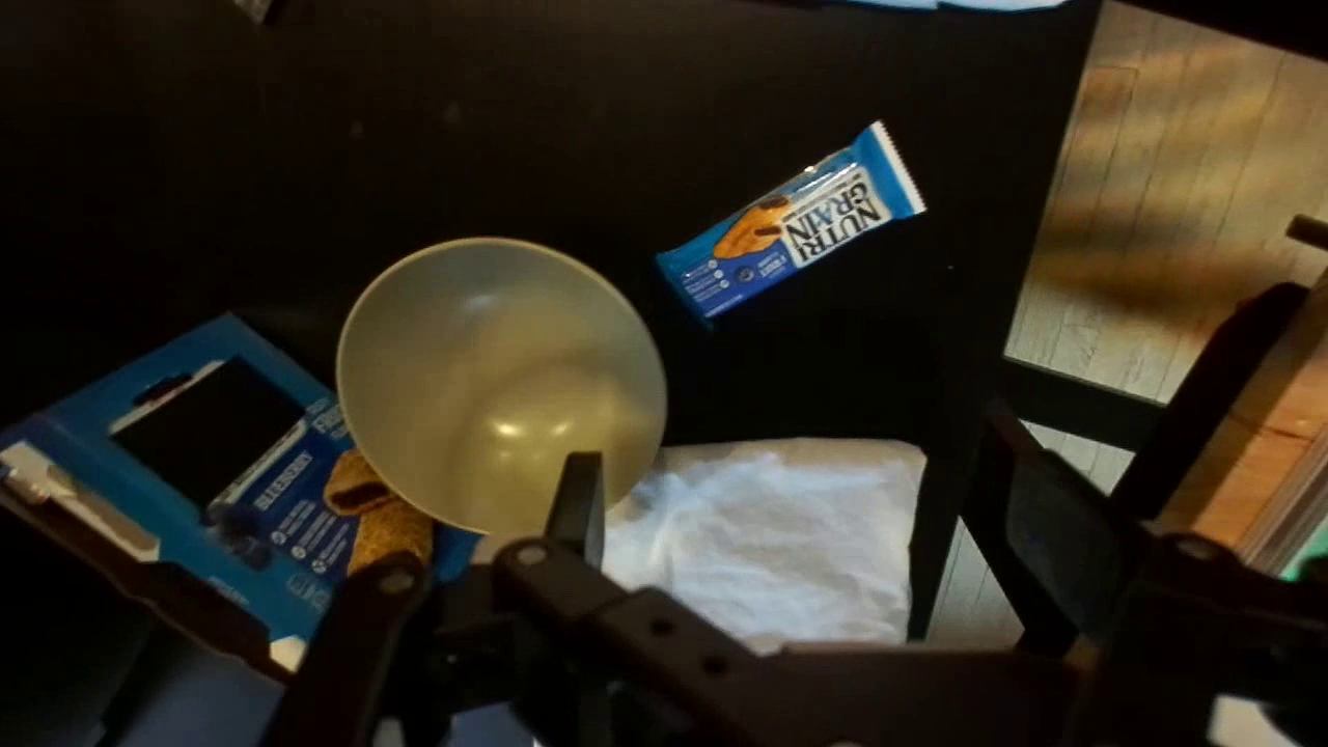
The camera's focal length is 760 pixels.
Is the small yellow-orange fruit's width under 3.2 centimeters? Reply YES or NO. not in the image
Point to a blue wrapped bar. (794, 222)
